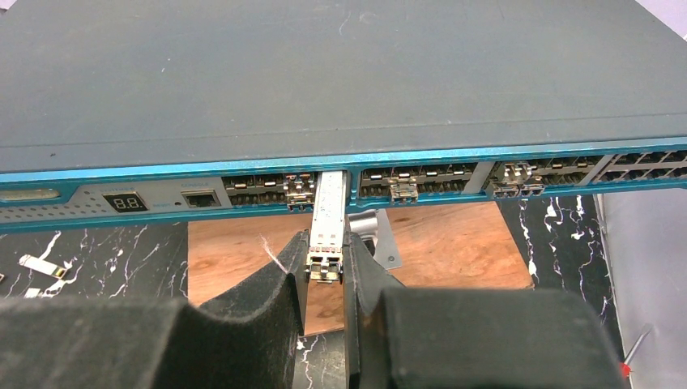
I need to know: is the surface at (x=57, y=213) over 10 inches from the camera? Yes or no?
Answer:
no
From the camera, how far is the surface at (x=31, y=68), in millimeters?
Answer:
188 millimeters
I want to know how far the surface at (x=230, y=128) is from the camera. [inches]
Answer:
6.6 inches
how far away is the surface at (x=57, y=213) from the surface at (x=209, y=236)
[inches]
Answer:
12.0 inches
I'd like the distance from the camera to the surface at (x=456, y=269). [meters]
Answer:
0.466 meters
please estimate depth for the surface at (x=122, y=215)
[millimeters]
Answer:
173 millimeters
